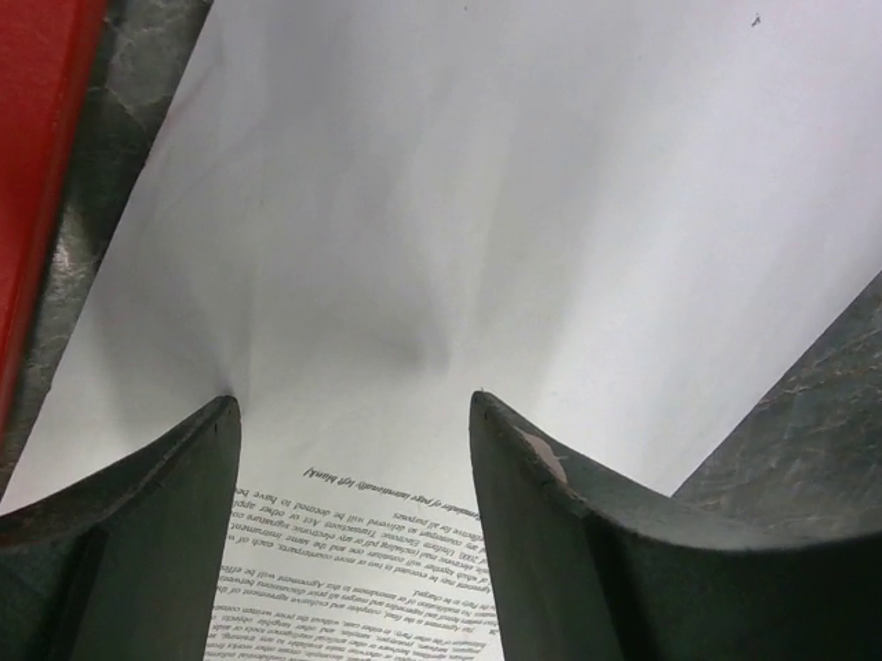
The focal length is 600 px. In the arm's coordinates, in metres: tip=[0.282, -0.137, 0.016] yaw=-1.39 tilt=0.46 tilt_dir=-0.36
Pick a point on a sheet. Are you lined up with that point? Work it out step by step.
Sheet: pixel (558, 203)
Spot straight below the gripper: (343, 388)
Gap right in the image ~ 0.054 m
Gap up in the image ~ 0.046 m
Image right, in the arm's axes = (cos(yaw), sin(yaw)) = (cos(-1.39), sin(-1.39)) = (0.180, -0.984)
Image up, in the arm's axes = (-sin(yaw), cos(yaw)) = (0.984, 0.180)
Move = gap right * image right + gap up * image up = 0.054 * (0.180, -0.984) + 0.046 * (0.984, 0.180) = (0.055, -0.045) m
Target = tip + move = (0.282, -0.137) + (0.055, -0.045) = (0.337, -0.182) m
Length of the move = sqrt(0.055**2 + (-0.045)**2) = 0.071 m
Lined up (within 0.02 m)? 0.071 >= 0.02, so no
